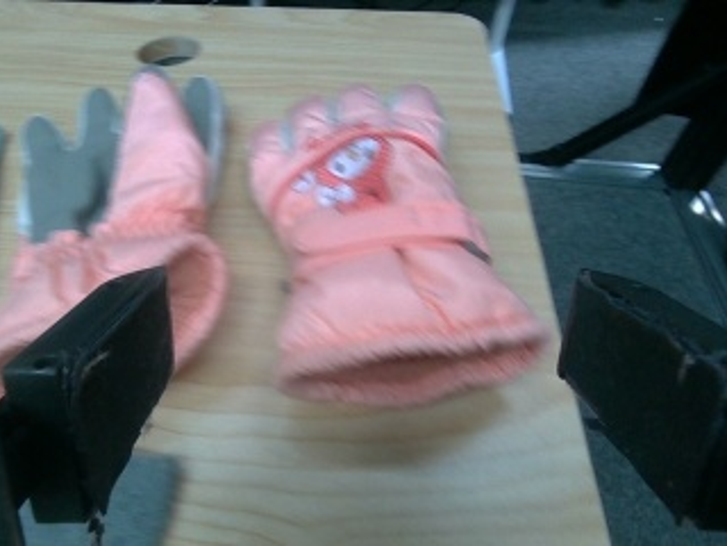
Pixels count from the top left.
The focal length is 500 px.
the pink glove at (380, 244) z distance from camera: 0.187 metres
depth reading for the spot at pixel (653, 171): 1.241 metres
closer to viewer the spot at pixel (528, 42) vs the spot at pixel (264, 383): the spot at pixel (264, 383)
